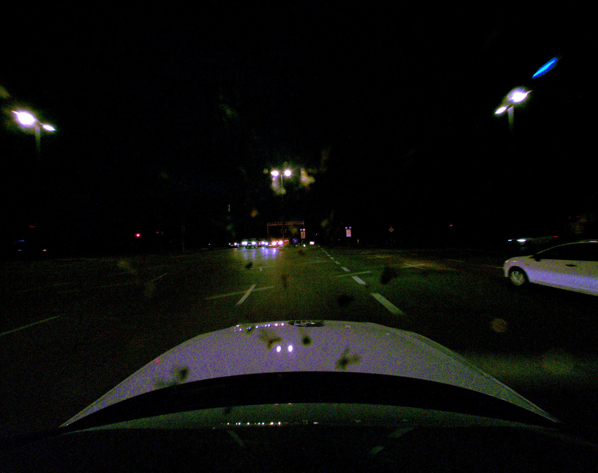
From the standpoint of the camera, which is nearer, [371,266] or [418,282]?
[418,282]

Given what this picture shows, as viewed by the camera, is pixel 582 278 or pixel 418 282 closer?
pixel 582 278

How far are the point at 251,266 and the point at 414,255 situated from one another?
12.8 meters

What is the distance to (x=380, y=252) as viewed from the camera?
74.5 ft

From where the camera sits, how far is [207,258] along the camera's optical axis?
61.0ft

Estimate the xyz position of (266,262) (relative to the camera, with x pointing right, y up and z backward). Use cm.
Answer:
(-248, -176, -1495)

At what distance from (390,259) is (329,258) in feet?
14.1

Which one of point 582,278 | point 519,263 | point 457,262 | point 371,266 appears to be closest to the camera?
point 582,278

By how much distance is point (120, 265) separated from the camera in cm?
1442

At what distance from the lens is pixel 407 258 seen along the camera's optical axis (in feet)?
51.0

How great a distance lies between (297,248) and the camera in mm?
32580

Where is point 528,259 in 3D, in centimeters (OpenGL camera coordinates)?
(635, -69, -630)

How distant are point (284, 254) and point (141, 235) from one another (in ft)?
122

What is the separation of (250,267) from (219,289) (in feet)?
17.5

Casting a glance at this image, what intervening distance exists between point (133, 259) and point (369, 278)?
64.8 feet

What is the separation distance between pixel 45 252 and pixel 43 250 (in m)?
2.36

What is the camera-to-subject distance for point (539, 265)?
234 inches

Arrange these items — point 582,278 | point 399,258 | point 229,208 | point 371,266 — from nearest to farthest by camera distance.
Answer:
1. point 582,278
2. point 371,266
3. point 399,258
4. point 229,208

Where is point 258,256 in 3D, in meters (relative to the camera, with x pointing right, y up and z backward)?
(-4.05, -1.87, -20.47)

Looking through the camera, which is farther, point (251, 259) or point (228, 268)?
point (251, 259)

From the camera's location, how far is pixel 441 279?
8012 mm

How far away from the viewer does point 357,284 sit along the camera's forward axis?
7315mm

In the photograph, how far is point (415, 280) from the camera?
7.87 meters
